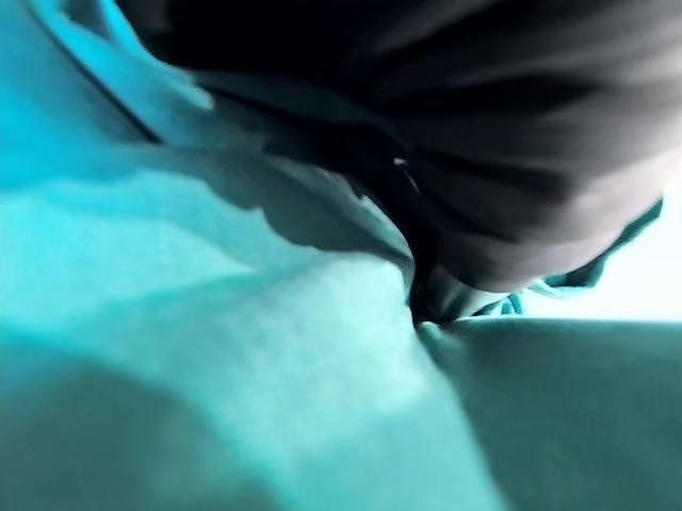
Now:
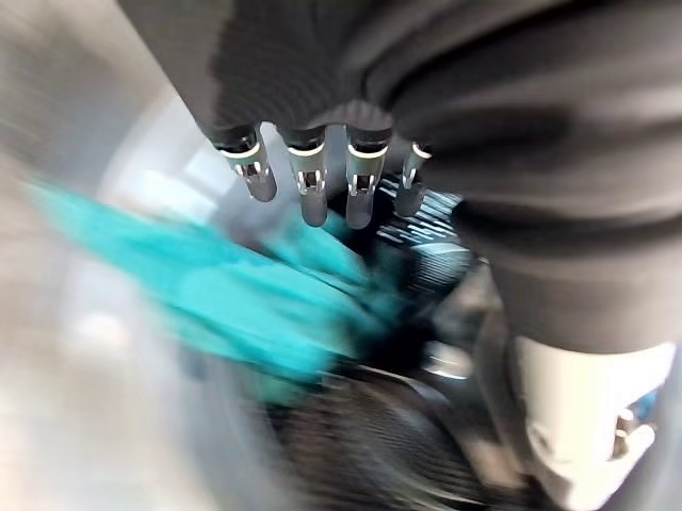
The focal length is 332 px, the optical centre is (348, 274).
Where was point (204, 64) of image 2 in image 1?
moved
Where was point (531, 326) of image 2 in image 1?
on the gripper
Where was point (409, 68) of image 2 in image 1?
on the gripper
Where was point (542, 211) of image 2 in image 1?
on the gripper
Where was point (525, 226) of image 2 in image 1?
on the gripper
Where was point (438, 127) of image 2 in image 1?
on the gripper
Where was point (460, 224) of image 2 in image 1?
on the gripper
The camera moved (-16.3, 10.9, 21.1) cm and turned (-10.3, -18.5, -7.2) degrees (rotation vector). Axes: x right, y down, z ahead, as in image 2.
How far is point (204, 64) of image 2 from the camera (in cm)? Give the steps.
In image 1: it moved, so can't triangulate
Depth ~ 6.8 cm
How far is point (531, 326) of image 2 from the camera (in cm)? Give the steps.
In image 1: it moves with the camera, so can't triangulate
Depth ~ 7.4 cm
